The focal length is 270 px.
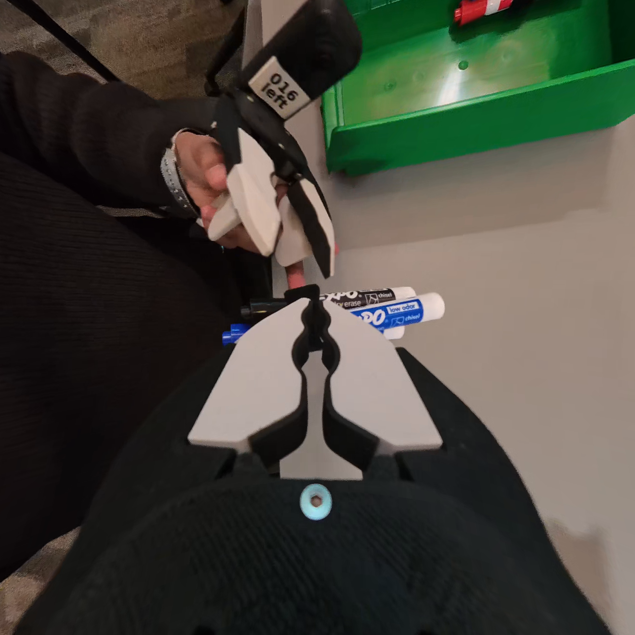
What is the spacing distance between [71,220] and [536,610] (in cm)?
34.8

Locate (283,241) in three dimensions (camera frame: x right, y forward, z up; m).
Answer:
(-0.031, 0.238, 0.068)

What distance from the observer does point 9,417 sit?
0.648ft

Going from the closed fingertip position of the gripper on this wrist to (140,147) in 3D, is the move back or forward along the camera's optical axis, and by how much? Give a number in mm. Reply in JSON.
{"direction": "forward", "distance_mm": 99}

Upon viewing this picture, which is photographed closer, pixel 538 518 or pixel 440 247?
pixel 538 518

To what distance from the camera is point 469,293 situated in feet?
0.963

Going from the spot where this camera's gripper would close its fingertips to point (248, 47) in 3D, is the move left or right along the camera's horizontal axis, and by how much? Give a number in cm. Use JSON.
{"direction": "left", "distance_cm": 15.6}

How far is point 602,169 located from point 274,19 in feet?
1.351

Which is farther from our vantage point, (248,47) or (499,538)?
(248,47)

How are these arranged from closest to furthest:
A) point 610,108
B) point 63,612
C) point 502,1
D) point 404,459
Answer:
point 63,612
point 404,459
point 610,108
point 502,1

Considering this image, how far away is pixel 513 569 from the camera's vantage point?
0.140ft

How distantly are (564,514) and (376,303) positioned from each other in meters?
0.325

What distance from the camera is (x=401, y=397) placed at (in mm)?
77

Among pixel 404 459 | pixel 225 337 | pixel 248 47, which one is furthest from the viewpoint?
pixel 248 47

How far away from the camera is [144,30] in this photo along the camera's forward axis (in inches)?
46.80

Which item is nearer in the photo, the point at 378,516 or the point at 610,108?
the point at 378,516

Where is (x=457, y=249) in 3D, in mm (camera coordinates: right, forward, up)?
(156, 295, 75)

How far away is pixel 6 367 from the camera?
0.664 ft

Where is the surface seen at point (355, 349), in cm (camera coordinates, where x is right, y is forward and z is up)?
(1.4, 9.5, -1.2)

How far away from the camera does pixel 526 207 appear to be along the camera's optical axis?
280 millimetres

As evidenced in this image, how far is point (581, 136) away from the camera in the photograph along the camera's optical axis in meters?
0.269

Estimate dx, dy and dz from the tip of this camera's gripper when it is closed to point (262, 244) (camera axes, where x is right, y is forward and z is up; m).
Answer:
(-0.031, 0.007, 0.035)

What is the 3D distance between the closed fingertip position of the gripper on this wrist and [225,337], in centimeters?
5.3

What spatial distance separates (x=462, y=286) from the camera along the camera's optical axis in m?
0.295

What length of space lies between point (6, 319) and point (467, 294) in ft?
1.365

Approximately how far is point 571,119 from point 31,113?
490 mm

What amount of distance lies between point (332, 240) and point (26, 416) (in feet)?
0.893
